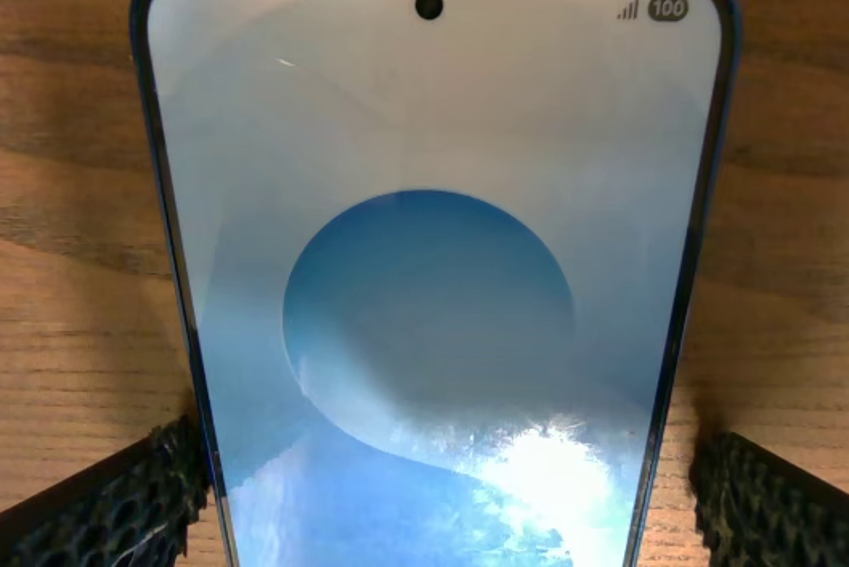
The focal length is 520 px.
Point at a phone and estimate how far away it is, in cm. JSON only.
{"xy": [434, 146], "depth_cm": 6.7}
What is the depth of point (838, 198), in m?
0.078
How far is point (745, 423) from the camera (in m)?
0.092
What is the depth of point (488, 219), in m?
0.070
